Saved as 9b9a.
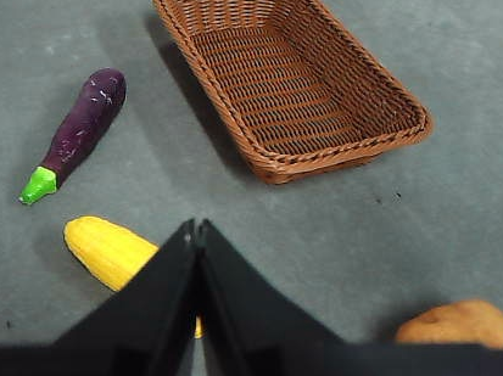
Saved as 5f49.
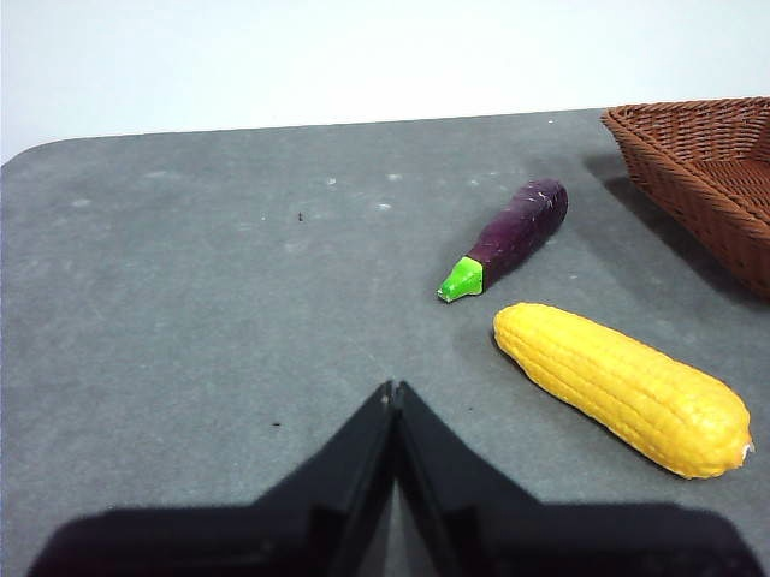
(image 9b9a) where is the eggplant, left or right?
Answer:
Left.
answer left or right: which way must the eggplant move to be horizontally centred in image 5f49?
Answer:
Left.
